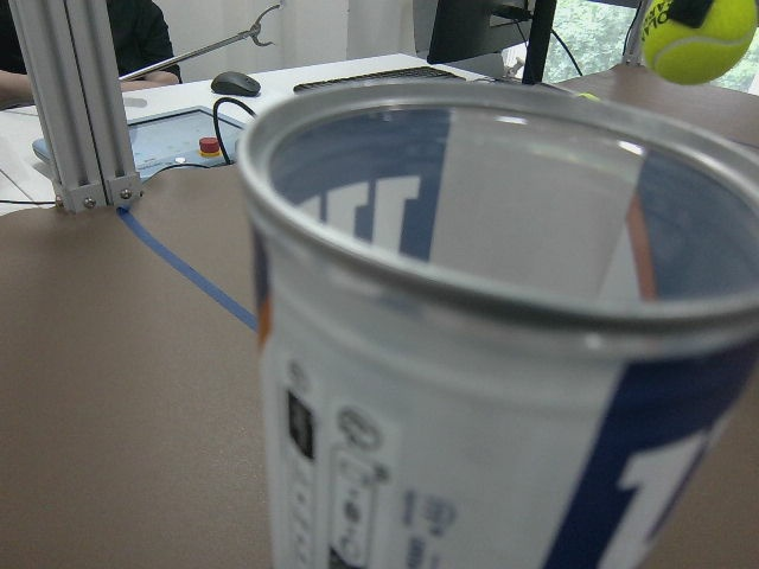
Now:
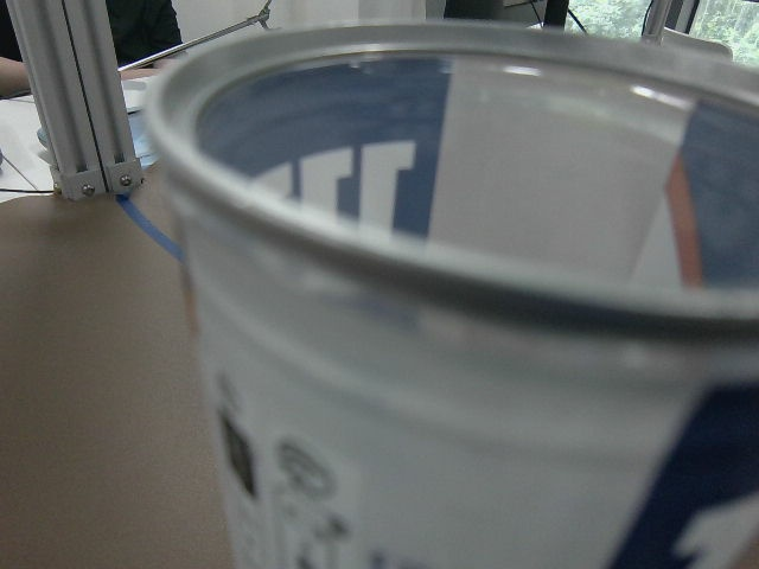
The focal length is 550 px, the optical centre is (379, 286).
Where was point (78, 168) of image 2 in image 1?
[80, 182]
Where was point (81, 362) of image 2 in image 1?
[87, 368]
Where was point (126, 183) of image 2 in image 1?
[126, 196]
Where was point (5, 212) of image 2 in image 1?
[8, 224]
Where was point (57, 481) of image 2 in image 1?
[68, 480]
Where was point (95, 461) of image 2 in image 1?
[104, 461]
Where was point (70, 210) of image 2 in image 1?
[72, 222]
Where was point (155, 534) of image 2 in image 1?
[164, 528]
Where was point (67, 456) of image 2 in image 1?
[77, 457]
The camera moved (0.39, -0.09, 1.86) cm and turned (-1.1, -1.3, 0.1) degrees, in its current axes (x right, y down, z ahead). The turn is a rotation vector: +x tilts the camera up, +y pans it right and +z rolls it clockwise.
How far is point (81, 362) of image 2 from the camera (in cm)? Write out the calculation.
Match in image 1: (87, 368)
Lens distortion: small
Without the rotation = (87, 368) rotated by (1.1, 1.3, -0.1) degrees = (104, 357)
Disparity in x = 104 − 81 = 23 px
Pixels from centre = 104 − 379 = -275 px
Depth = (focal length × move right − pixels from centre × move ahead) / disparity = (550 × 0.39 − (-275) × 1.86) / 23 = (214.5 − (-511.5)) / 23 = 726 / 23 = 31.6 cm
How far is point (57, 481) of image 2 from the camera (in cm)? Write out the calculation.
Match in image 1: (68, 480)
Lens distortion: small
Without the rotation = (68, 480) rotated by (1.1, 1.3, -0.1) degrees = (87, 466)
Disparity in x = 87 − 57 = 30 px
Pixels from centre = 87 − 379 = -292 px
Depth = (focal length × move right − pixels from centre × move ahead) / disparity = (550 × 0.39 − (-292) × 1.86) / 30 = (214.5 − (-543.12)) / 30 = 757.62 / 30 = 25.3 cm
